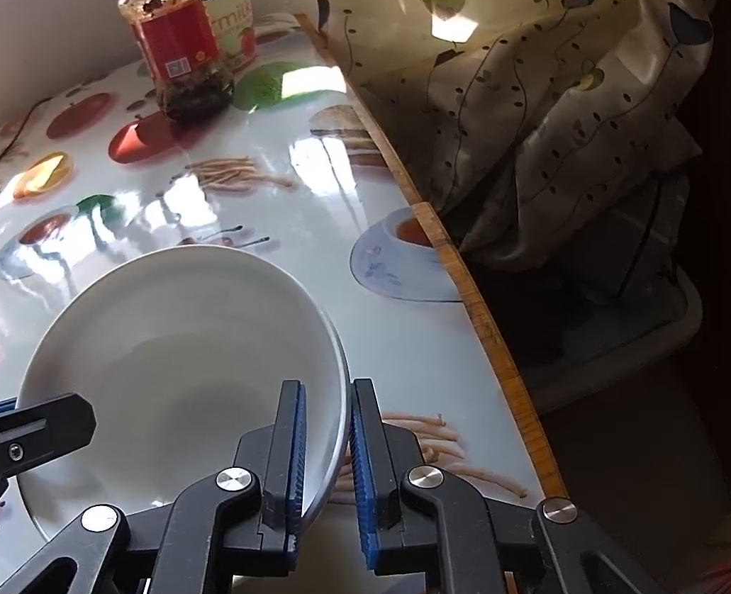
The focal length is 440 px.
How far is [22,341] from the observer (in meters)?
0.197

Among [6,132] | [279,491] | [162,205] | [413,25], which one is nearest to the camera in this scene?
[279,491]

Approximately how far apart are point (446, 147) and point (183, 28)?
26.9 cm

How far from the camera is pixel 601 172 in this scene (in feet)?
1.162

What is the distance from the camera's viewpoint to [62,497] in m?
0.107

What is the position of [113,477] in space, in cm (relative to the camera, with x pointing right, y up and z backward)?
(-8.8, -6.6, -12.7)

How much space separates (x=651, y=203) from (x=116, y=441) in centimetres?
57.3

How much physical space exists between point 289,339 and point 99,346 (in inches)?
2.90

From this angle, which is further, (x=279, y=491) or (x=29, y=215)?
(x=29, y=215)

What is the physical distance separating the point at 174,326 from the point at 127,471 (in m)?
0.057

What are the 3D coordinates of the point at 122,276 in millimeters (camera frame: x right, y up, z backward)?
(-86, 7, -137)

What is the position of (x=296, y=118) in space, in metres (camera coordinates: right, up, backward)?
(-0.047, 0.127, -0.289)

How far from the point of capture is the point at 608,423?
0.699 m

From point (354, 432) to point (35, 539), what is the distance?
16.8cm

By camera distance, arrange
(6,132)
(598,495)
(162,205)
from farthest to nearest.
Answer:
(598,495) > (6,132) > (162,205)

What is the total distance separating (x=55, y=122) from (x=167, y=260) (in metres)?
0.401

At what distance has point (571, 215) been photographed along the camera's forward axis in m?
0.391

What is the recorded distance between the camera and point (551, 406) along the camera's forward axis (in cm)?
52.9

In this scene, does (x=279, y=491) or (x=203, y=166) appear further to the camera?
(x=203, y=166)

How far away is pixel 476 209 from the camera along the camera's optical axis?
440 millimetres

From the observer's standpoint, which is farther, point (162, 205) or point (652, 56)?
point (652, 56)

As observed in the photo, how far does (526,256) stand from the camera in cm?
42.8

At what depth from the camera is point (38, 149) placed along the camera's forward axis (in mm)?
335
